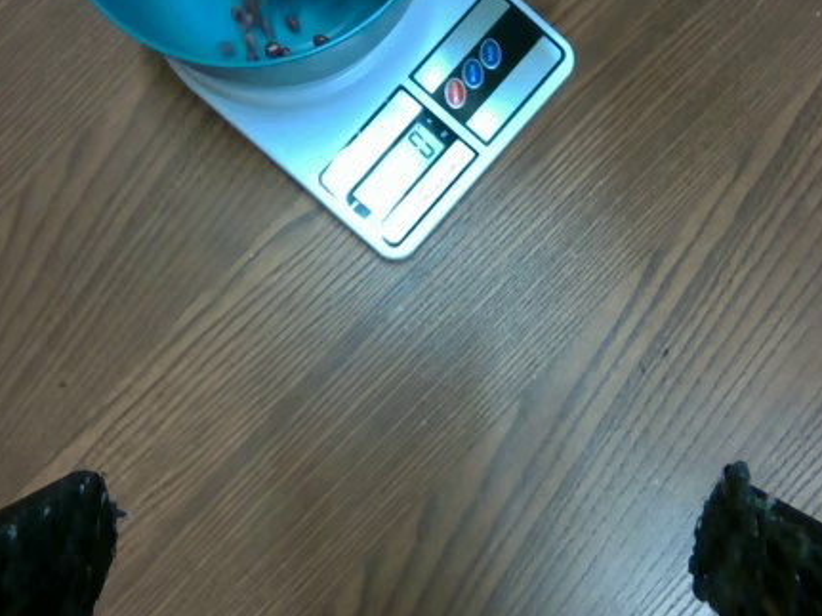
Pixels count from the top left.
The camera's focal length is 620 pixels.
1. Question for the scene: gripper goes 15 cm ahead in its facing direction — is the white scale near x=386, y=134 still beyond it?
yes
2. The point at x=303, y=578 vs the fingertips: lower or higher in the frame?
lower
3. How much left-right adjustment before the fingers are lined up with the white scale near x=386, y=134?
left 0.015 m
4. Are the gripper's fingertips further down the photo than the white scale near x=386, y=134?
yes
